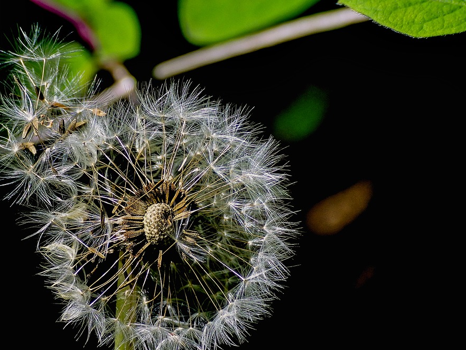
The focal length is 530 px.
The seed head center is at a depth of 3 in.
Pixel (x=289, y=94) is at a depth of 4 in.
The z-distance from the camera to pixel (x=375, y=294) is 4 in.
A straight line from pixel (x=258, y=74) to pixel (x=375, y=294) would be 2 in long.
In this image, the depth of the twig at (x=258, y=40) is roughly 4 in.
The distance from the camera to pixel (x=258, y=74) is 4 in.
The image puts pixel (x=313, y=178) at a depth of 4 in.
